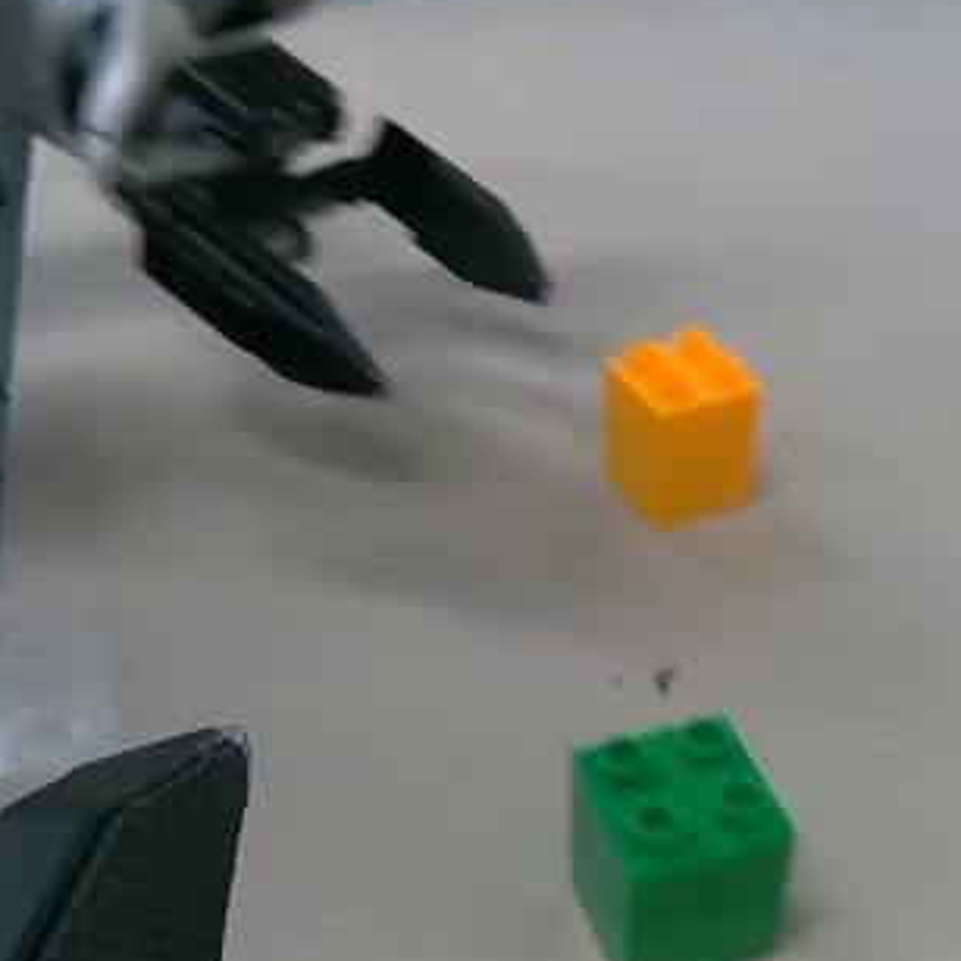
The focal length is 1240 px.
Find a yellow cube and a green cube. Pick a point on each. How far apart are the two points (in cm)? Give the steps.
Yellow cube: at (680, 411), depth ≈ 30.6 cm
Green cube: at (680, 827), depth ≈ 20.4 cm
Difference across the image ≈ 8.7 cm
Depth difference = 30.6 - 20.4 = 10.2 cm
Straight-line distance = √(difference across the image² + depth difference²) = √(8.7² + 10.2²) = 13.4 cm
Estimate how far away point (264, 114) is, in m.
0.33
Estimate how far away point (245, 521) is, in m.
0.33
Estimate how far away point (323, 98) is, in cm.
35.3
